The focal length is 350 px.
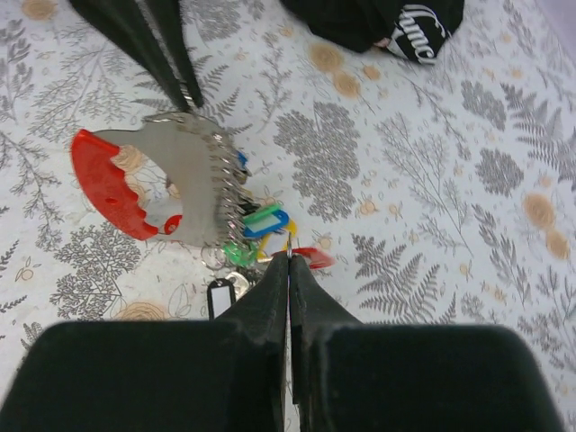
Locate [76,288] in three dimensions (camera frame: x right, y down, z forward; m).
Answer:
(-0.159, 0.051, 0.259)

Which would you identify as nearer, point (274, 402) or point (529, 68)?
point (274, 402)

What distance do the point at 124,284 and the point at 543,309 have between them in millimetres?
381

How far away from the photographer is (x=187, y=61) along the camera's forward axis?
147mm

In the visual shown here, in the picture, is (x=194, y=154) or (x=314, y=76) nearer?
(x=194, y=154)

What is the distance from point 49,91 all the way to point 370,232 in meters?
0.311

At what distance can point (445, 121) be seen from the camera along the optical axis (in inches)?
15.49

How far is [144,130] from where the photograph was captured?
0.163 meters

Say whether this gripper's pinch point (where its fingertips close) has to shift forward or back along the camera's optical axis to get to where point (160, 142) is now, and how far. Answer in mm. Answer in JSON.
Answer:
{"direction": "forward", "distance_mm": 22}

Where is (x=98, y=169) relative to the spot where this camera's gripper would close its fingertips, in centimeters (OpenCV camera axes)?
(-10.0, -4.5, 3.4)

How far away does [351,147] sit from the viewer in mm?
354

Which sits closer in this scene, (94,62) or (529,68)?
(94,62)

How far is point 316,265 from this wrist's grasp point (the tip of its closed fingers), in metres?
0.154

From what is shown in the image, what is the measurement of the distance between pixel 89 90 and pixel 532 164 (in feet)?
1.540

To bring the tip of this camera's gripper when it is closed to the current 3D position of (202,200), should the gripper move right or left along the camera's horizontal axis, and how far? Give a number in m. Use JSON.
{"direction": "left", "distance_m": 0.054}

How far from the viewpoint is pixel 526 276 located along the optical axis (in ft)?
1.139

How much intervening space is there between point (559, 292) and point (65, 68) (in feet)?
1.703

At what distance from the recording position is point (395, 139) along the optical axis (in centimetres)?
37.0

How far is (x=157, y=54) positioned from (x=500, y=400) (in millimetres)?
155

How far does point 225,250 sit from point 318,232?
0.277 ft

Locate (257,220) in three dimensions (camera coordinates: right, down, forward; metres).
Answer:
(-0.027, 0.000, 0.286)

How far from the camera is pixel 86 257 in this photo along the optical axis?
0.267 m

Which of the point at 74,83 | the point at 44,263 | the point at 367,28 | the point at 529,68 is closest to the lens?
the point at 44,263

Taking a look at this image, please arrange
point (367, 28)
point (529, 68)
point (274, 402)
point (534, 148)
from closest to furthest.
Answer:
1. point (274, 402)
2. point (367, 28)
3. point (534, 148)
4. point (529, 68)

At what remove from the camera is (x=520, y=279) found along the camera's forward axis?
345 millimetres

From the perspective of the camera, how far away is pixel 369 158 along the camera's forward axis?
0.354 metres

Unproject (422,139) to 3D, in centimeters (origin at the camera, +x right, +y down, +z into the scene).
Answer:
(14.1, -8.6, 37.7)
